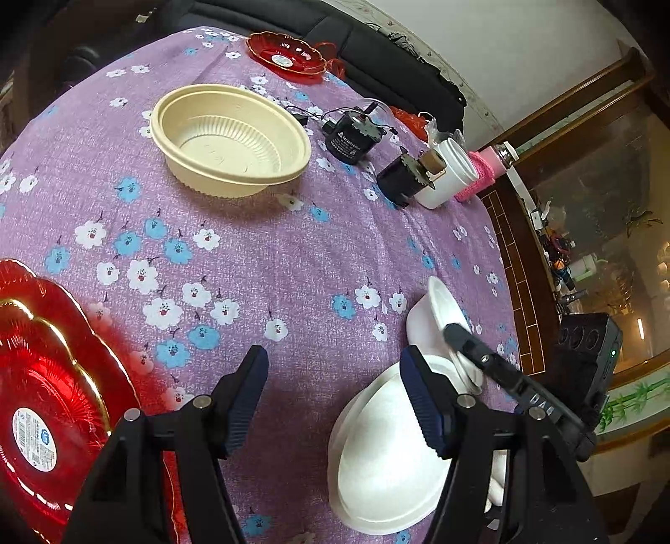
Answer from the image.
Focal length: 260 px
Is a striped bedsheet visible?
no
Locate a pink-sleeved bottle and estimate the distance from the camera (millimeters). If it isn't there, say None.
(485, 172), 435 mm
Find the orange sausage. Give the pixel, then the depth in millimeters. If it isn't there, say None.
None
